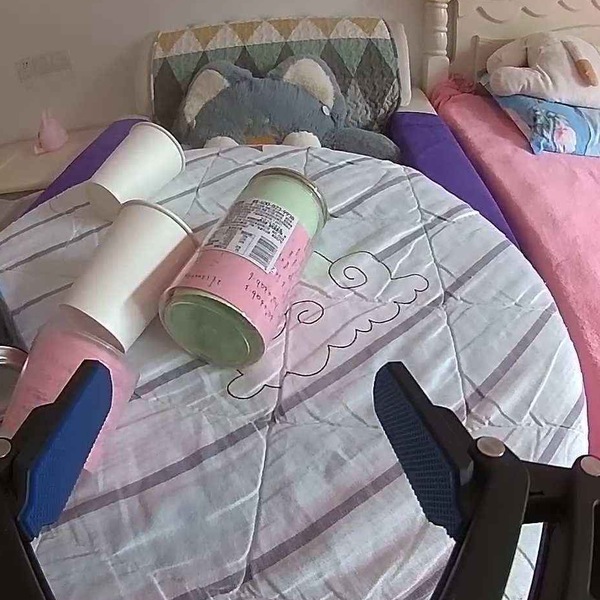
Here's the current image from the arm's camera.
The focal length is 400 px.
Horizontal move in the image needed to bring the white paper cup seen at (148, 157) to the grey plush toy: right.
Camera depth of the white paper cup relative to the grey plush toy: closer.
